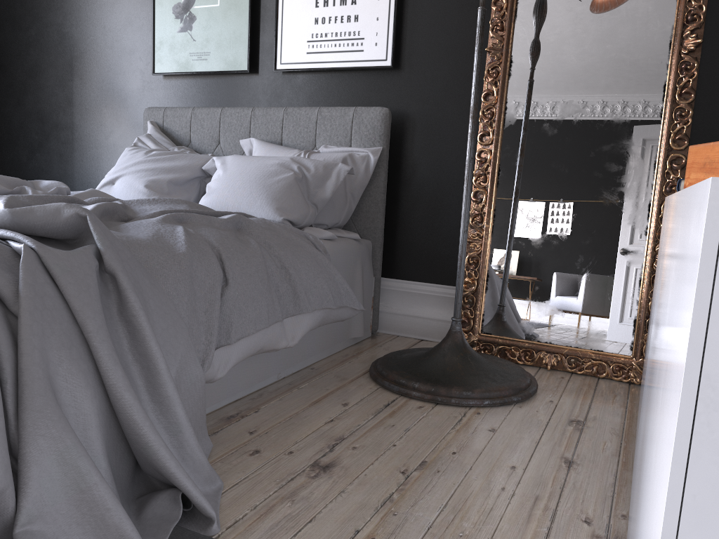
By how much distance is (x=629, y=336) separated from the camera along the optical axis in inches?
117

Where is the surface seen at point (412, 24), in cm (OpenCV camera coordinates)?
(29, -143, 345)

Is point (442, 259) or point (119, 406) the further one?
point (442, 259)

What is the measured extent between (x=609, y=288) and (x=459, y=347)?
2.71 feet

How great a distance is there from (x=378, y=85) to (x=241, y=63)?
0.93m

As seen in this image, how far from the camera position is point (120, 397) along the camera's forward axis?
1.48 metres

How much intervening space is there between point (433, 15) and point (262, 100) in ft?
3.90

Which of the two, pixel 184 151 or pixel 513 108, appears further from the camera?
pixel 184 151

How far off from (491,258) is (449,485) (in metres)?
1.63

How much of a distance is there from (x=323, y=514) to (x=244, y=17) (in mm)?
3208

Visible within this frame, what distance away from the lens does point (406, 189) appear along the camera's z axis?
3.58 meters

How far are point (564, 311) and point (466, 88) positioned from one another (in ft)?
4.26

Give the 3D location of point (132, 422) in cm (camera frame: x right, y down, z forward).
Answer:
(-54, 34, 149)

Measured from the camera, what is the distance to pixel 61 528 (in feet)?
4.19

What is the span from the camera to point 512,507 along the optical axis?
1736 mm

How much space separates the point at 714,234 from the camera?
1.30 feet

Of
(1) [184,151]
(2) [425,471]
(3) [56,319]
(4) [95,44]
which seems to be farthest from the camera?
(4) [95,44]

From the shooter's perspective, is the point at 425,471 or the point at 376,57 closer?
the point at 425,471

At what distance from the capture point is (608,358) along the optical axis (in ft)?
9.82

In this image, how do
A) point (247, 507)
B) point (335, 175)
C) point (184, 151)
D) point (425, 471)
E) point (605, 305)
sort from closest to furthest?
point (247, 507) → point (425, 471) → point (605, 305) → point (335, 175) → point (184, 151)

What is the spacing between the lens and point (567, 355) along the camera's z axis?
10.2 ft

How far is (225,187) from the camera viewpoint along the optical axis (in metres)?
3.17

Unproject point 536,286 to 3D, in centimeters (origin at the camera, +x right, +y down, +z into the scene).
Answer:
(89, 2, 315)
